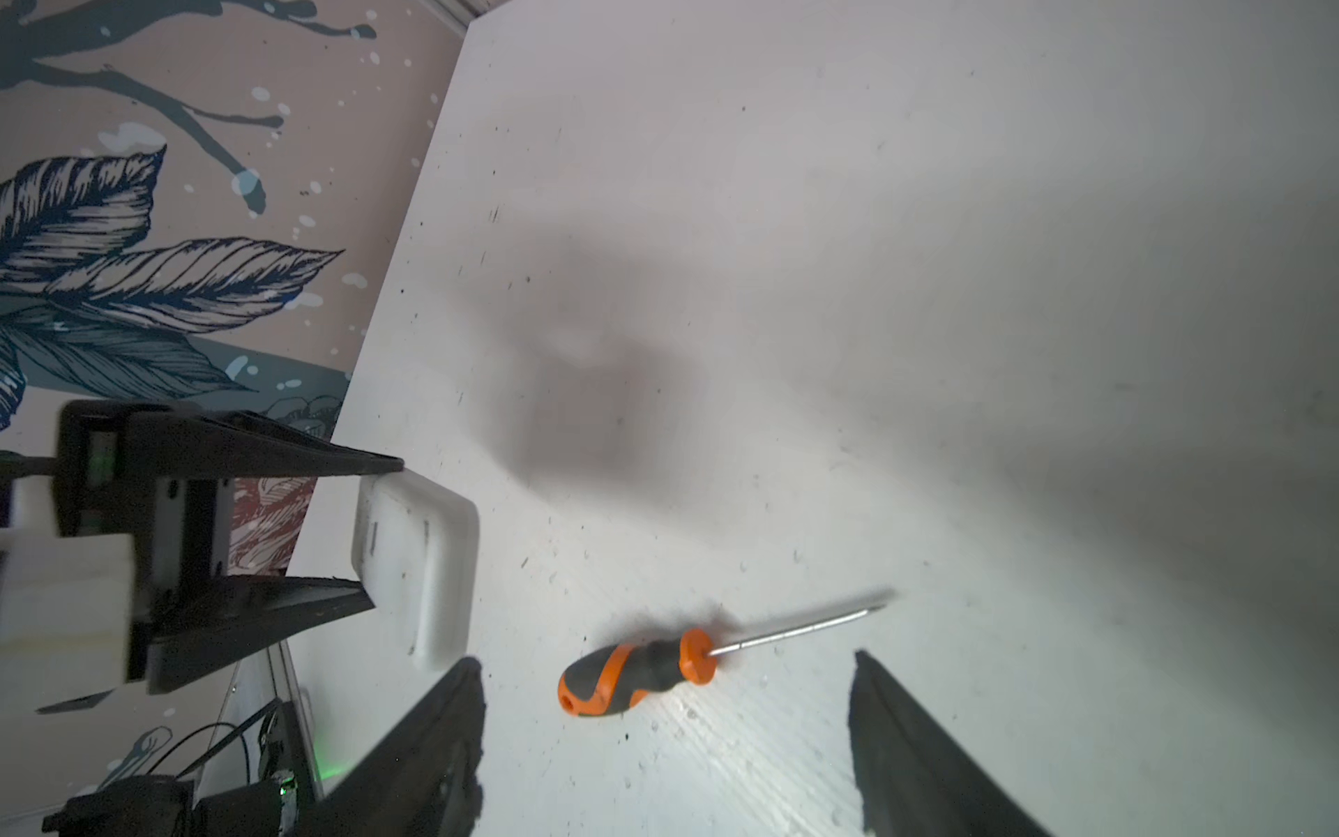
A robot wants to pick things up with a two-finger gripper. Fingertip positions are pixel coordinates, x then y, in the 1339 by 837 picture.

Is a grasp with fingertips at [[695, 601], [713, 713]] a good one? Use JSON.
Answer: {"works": true}

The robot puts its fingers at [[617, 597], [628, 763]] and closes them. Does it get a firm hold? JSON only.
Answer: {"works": true}

